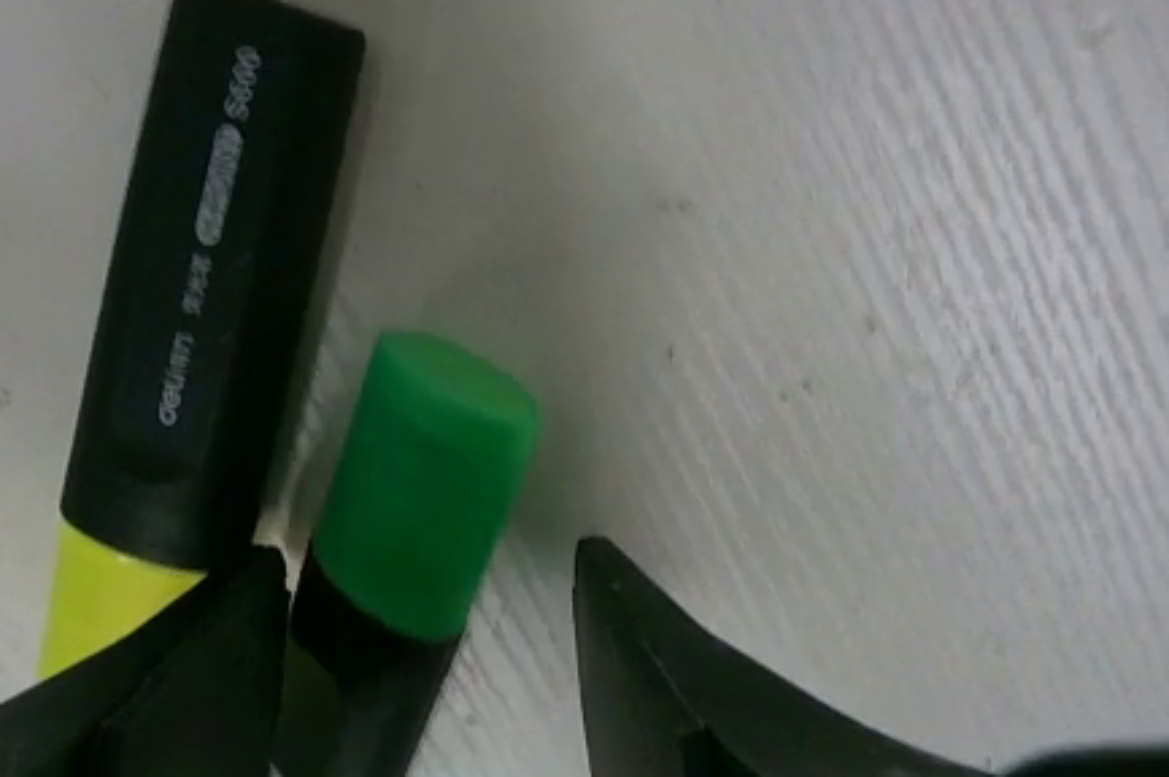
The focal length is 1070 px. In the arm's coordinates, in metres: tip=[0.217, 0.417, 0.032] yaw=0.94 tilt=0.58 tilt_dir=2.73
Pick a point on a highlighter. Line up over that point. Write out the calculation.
Highlighter: at (230, 190)
Where the gripper would land: (429, 563)
Gap right in the image: about -0.020 m
Gap up in the image: about 0.052 m
Image right, in the arm's axes = (cos(yaw), sin(yaw)) = (cos(0.94), sin(0.94)) = (0.590, 0.808)
Image up, in the arm's axes = (-sin(yaw), cos(yaw)) = (-0.808, 0.590)
Move = gap right * image right + gap up * image up = -0.020 * (0.590, 0.808) + 0.052 * (-0.808, 0.590) = (-0.054, 0.015) m
Target = tip + move = (0.217, 0.417) + (-0.054, 0.015) = (0.163, 0.432) m
Length of the move = sqrt((-0.054)^2 + 0.015^2) = 0.056 m
Lined up already (within 0.02 m)? 0.056 >= 0.02, so no
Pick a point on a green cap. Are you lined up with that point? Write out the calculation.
Green cap: at (441, 438)
Where the gripper would land: (429, 563)
Gap right in the image: about 0.005 m
Gap up in the image: about 0.025 m
Image right, in the arm's axes = (cos(yaw), sin(yaw)) = (cos(0.94), sin(0.94)) = (0.590, 0.808)
Image up, in the arm's axes = (-sin(yaw), cos(yaw)) = (-0.808, 0.590)
Move = gap right * image right + gap up * image up = 0.005 * (0.590, 0.808) + 0.025 * (-0.808, 0.590) = (-0.017, 0.019) m
Target = tip + move = (0.217, 0.417) + (-0.017, 0.019) = (0.200, 0.436) m
Length of the move = sqrt((-0.017)^2 + 0.019^2) = 0.025 m
Lined up (within 0.02 m)? 0.025 >= 0.02, so no
